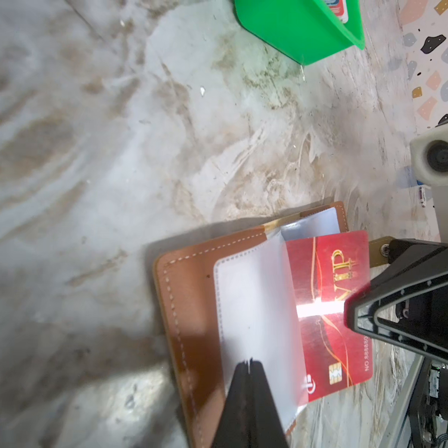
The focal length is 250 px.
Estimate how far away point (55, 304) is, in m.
0.070
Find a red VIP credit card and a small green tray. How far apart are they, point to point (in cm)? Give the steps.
Red VIP credit card: at (328, 260), depth ≈ 13.5 cm
Small green tray: at (298, 25), depth ≈ 14.3 cm
Difference across the image ≈ 12.5 cm
Depth difference = 14.3 - 13.5 = 0.8 cm
Straight-line distance = √(difference across the image² + depth difference²) = √(12.5² + 0.8²) = 12.5 cm
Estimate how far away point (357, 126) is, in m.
0.269
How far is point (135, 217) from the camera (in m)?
0.089
